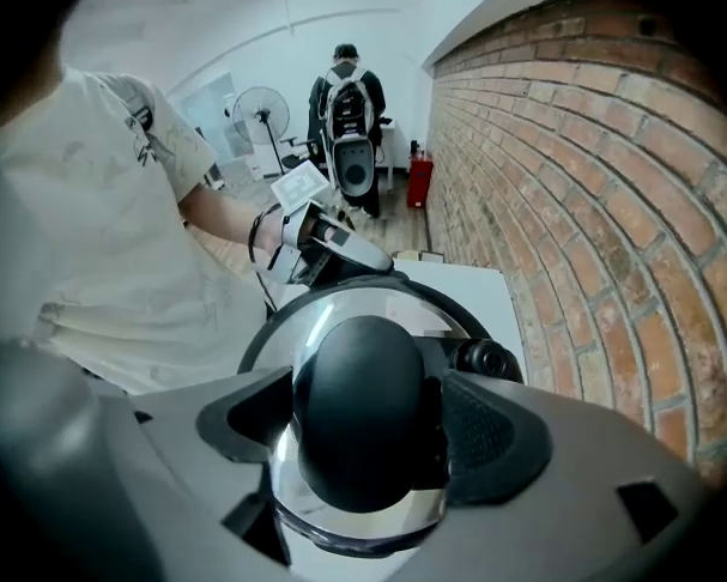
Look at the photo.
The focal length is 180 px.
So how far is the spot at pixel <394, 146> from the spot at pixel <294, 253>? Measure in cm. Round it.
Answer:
248 cm
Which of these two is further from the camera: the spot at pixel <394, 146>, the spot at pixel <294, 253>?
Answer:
the spot at pixel <394, 146>
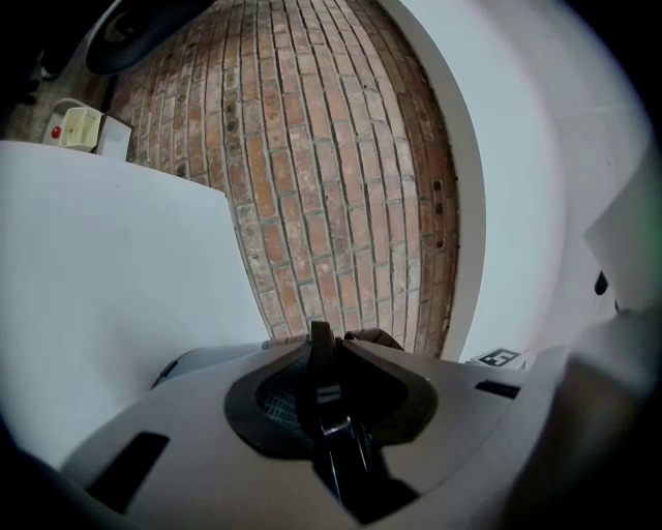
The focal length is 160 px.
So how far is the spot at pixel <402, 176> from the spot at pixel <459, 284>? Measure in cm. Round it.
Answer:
42 cm
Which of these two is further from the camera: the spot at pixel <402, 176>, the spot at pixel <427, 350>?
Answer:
the spot at pixel <427, 350>
